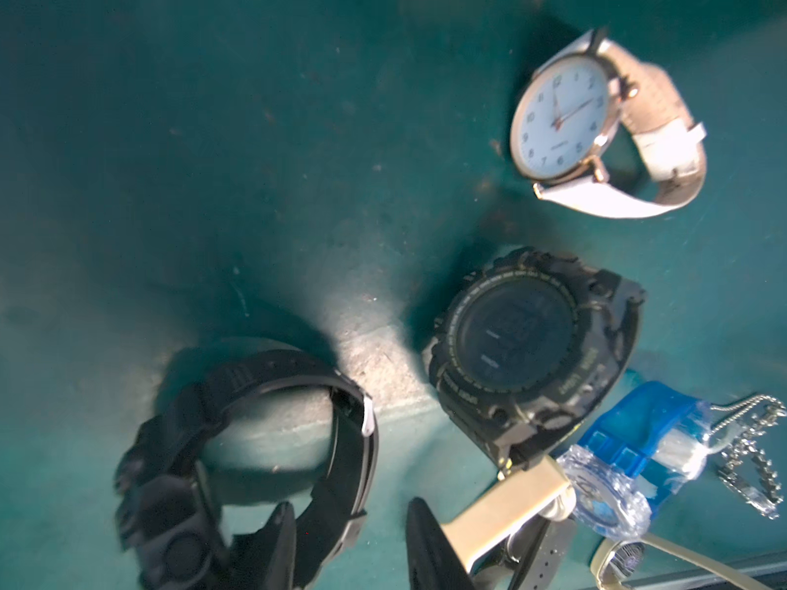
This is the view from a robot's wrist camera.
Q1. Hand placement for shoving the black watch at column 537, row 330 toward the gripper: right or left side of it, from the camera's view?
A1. right

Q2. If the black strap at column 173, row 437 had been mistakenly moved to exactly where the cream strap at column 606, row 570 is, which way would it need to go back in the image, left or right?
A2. left

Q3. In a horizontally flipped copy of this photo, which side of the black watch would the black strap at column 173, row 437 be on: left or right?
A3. right

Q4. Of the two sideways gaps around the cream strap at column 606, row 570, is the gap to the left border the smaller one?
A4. no

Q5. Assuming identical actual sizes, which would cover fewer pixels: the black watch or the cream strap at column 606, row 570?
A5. the cream strap

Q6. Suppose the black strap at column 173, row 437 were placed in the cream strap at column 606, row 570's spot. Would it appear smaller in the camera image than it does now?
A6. yes

